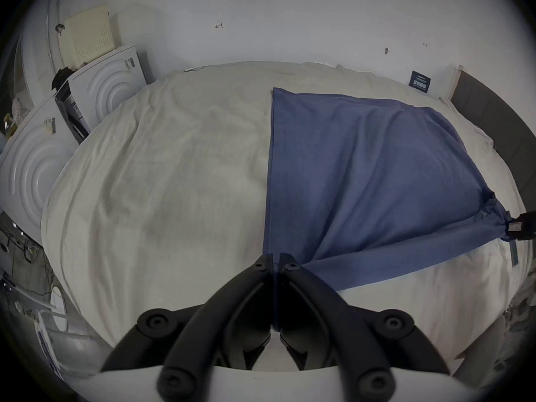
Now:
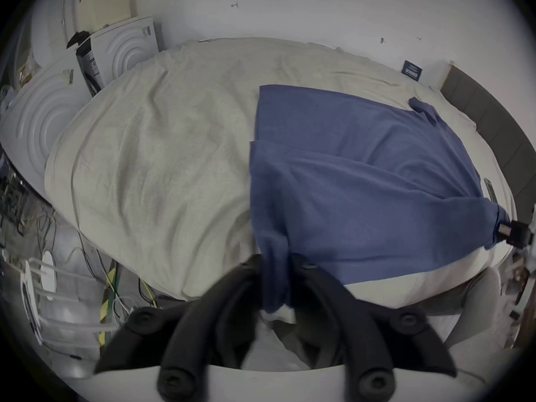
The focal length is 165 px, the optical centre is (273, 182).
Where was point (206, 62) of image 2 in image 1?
[176, 114]
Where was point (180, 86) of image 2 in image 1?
[140, 168]
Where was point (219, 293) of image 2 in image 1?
on the gripper
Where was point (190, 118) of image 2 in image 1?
[144, 245]
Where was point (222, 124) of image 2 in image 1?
[178, 263]
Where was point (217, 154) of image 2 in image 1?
hidden
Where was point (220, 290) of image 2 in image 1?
on the gripper
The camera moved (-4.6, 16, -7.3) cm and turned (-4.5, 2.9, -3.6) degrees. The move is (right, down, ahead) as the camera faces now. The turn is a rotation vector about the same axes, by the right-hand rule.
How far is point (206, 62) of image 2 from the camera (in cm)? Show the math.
Same point in image 1: (176, 114)
Lens distortion: too large to triangulate
Estimated depth: about 40.4 cm
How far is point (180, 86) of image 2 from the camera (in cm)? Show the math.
Same point in image 1: (140, 168)
Lens distortion: too large to triangulate
Estimated depth: about 30.3 cm
